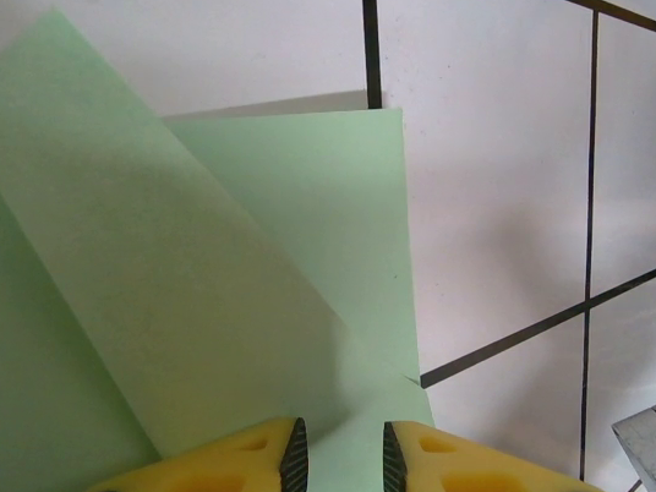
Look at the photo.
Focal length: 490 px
Which has the larger depth value, point 428,227 or point 61,85?

Point 428,227.

Identify the one closer to the camera: point 182,387 or point 551,169.

Point 182,387, I think.

Need the camera-distance difference: point 533,388 minus point 91,9. Use cm.

Something like 8.3cm.

Please estimate how far point 61,85 lies from point 491,135. Use cm.

About 10.0cm apart.

Is point 491,135 less than 6cm from the camera? Yes or no?

No

What distance separates point 91,9 from point 551,169? Use cm.

Close to 12.8cm.

